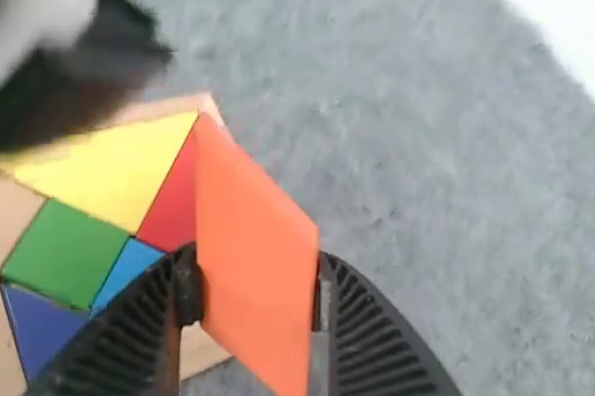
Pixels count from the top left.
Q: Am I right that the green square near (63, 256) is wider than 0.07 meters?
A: no
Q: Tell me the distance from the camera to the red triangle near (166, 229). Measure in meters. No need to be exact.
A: 0.22 meters
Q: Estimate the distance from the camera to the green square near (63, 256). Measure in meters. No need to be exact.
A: 0.20 meters
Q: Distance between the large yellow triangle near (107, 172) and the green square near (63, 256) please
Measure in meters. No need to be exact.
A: 0.04 meters
